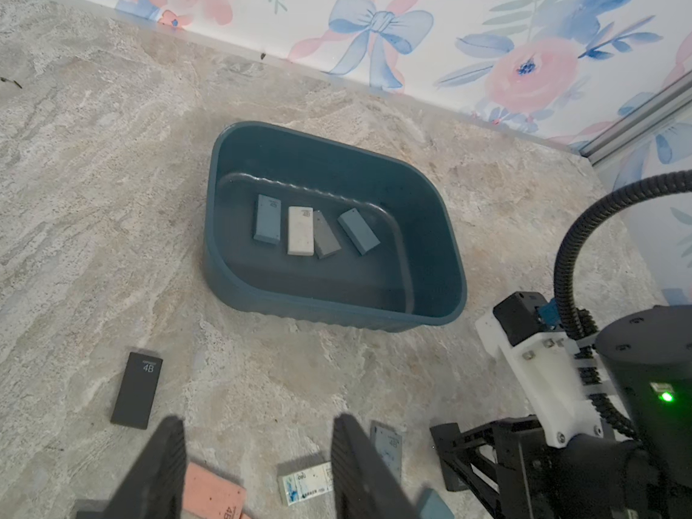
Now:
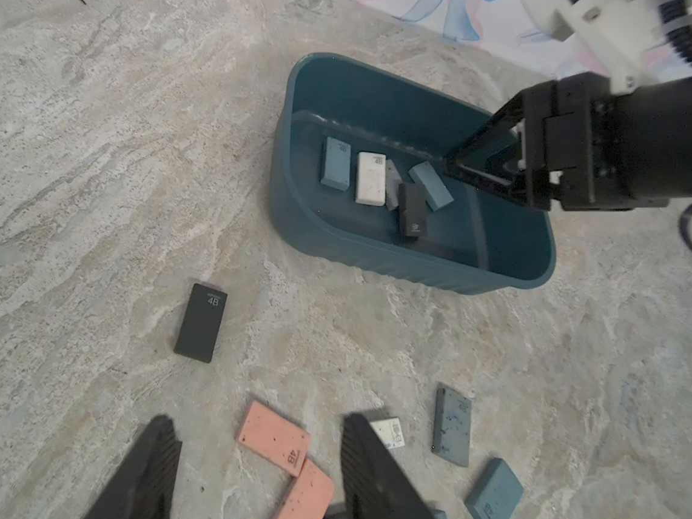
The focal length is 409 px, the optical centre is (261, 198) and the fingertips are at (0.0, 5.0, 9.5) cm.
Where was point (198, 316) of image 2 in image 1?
[132, 387]
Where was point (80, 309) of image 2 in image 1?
[15, 391]
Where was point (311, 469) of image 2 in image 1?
out of view
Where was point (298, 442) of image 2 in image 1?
[234, 498]
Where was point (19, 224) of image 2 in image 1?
out of view
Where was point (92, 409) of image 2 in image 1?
[28, 491]
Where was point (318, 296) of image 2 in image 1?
[254, 349]
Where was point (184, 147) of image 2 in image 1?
[119, 218]
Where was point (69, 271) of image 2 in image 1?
[4, 354]
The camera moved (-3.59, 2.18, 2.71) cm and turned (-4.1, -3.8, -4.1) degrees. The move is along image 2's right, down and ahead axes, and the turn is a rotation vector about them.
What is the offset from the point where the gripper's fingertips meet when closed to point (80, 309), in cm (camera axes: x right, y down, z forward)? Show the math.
Match in image 1: (15, 391)
Lens distortion: small
With the camera's turn undone = (15, 391) rotated by (4.1, 3.8, 4.1) degrees = (46, 334)
Shift in x = 46 − 80 = -34 px
Pixels from centre = 46 − 261 = -215 px
Depth = (focal length × move right − pixels from centre × move ahead) ÷ shift = (409 × (-3.59) − (-215) × 2.71) ÷ (-34) = (-1468.31 − (-582.65)) ÷ (-34) = -885.66 ÷ (-34) = 26.0 cm
Right of the camera ≈ -11.6 cm
Down from the camera ≈ 6.6 cm
Offset = (right, down, depth) − fingertips = (-11.6, 6.6, 26.0) − (0.0, 5.0, 9.5) = (-11.6, 1.6, 16.5) cm
Between the fingers? no
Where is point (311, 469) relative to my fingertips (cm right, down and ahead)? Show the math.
Match in image 1: out of view, so can't triangulate
Depth by eye ≈ 25.7 cm
Right of the camera ≈ 3.1 cm
Down from the camera ≈ 16.0 cm
Offset = (right, down, depth) − fingertips = (3.1, 16.0, 25.7) − (0.0, 5.0, 9.5) = (3.1, 11.0, 16.2) cm
Between the fingers? no
